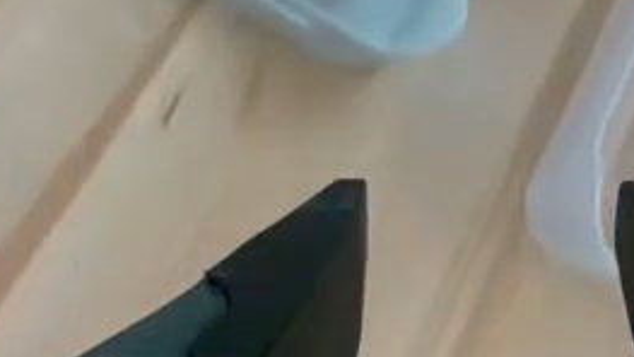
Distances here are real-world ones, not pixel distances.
| direct distance the spot at pixel 439,116–the spot at pixel 167,121 | 0.11 meters |
| the spot at pixel 167,121 z-depth | 0.30 meters |
| Euclidean distance the spot at pixel 533,240 to the spot at pixel 182,208 | 0.14 meters |
| camera-nearest of the spot at pixel 268,278 and the spot at pixel 56,309 | the spot at pixel 268,278 |
| camera depth of the spot at pixel 533,240 | 0.32 meters |
| camera range to the spot at pixel 182,208 | 0.30 meters |
| the spot at pixel 509,329 distance from lens | 0.32 meters |
| distance camera to the spot at pixel 439,116 | 0.32 meters |
